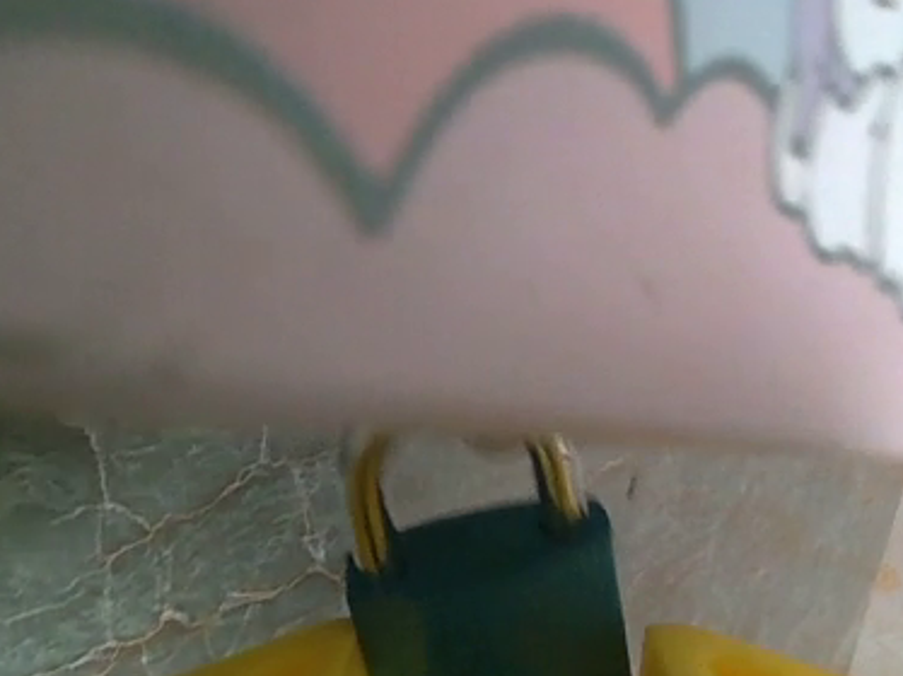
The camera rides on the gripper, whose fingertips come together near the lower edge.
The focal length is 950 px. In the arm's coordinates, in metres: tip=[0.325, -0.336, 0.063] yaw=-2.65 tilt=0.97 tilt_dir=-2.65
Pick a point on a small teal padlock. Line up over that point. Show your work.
Small teal padlock: pixel (491, 643)
Where the gripper would land: (509, 670)
Offset right in the picture: about -0.006 m
Offset up in the picture: about 0.009 m
Picture right, in the arm's axes = (cos(yaw), sin(yaw)) = (cos(-2.65), sin(-2.65)) = (-0.882, -0.472)
Picture up, in the arm's axes = (-sin(yaw), cos(yaw)) = (0.472, -0.882)
Move = offset right * picture right + offset up * picture up = -0.006 * (-0.882, -0.472) + 0.009 * (0.472, -0.882) = (0.010, -0.005) m
Goal = tip + move = (0.325, -0.336) + (0.010, -0.005) = (0.335, -0.341) m
Distance to move = sqrt(0.010^2 + (-0.005)^2) = 0.011 m
Already lined up (within 0.02 m)? 0.011 < 0.02, so yes
